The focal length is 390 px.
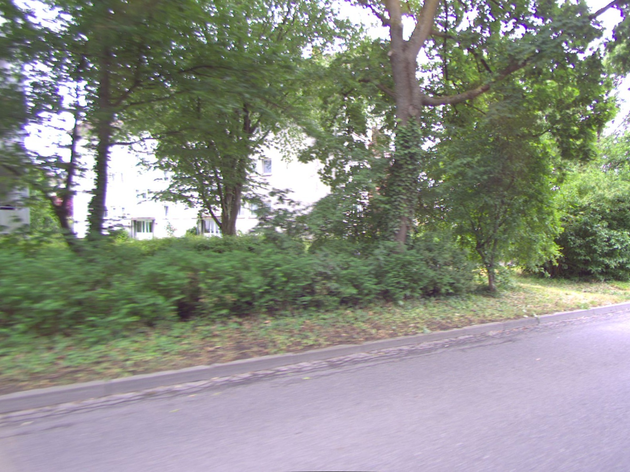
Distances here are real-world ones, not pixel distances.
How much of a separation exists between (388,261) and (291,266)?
1972 millimetres

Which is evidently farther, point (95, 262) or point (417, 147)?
point (417, 147)

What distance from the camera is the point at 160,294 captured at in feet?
17.7

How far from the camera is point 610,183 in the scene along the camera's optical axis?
11599 mm

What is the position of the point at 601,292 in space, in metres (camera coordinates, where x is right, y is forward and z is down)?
(7.15, 9.33, 1.37)

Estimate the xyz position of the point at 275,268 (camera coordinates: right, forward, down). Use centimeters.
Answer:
(-56, 563, 45)

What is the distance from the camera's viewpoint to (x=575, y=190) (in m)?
13.0

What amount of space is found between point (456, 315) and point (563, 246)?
7.67 m

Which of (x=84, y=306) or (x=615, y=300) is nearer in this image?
(x=84, y=306)

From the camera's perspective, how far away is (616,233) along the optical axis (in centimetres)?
1147

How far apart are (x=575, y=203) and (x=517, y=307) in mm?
7399

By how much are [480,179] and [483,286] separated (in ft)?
8.26

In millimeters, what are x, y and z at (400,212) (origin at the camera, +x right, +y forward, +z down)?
(1623, 7260, -434)

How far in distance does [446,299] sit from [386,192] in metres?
2.34

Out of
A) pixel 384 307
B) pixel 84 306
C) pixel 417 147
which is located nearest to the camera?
pixel 84 306

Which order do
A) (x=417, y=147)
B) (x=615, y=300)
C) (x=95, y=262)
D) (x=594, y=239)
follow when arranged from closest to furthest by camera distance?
(x=95, y=262), (x=417, y=147), (x=615, y=300), (x=594, y=239)

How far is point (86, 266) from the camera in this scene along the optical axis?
5.67 meters

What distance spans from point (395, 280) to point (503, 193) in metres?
3.48

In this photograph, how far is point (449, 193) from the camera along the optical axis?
28.0 ft

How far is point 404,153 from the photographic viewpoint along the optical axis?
23.7ft

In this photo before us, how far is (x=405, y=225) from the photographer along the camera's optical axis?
24.6 feet

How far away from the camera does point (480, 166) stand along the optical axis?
367 inches

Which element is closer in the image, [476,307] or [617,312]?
[476,307]
